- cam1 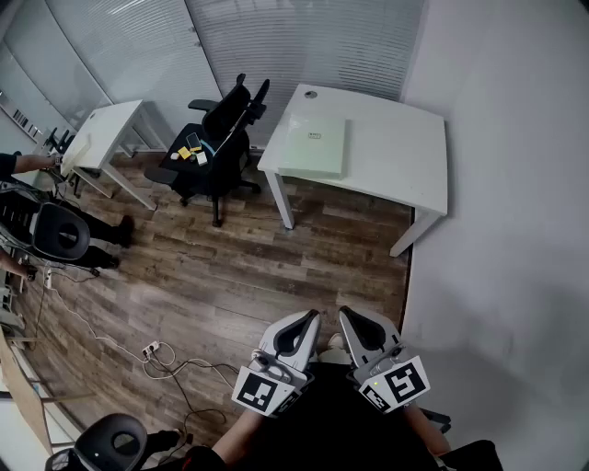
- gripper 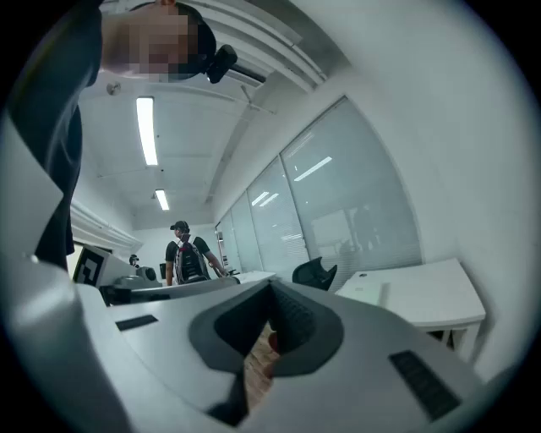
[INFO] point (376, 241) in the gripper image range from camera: 0.86 m.
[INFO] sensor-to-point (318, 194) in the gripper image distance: 1.28 m.
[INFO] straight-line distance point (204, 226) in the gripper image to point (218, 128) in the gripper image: 3.37 m.
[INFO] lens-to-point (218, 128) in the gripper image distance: 2.05 m.
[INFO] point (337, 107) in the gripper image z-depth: 0.97 m.
